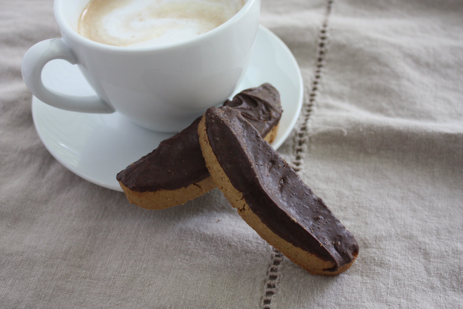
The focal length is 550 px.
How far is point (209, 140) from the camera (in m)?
0.26
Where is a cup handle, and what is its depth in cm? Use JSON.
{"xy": [50, 95], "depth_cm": 28.7}
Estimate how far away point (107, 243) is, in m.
0.29
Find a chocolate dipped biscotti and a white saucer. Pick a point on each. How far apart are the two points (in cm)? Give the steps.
Chocolate dipped biscotti: pixel (272, 195), depth ≈ 24.9 cm
White saucer: pixel (134, 141), depth ≈ 31.2 cm
Difference in the image plane ≈ 7.9 cm
Depth difference = 31.2 − 24.9 = 6.3 cm
Distance = √(difference in the image plane² + depth difference²) = √(7.9² + 6.3²) = 10.1 cm
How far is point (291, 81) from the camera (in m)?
0.33
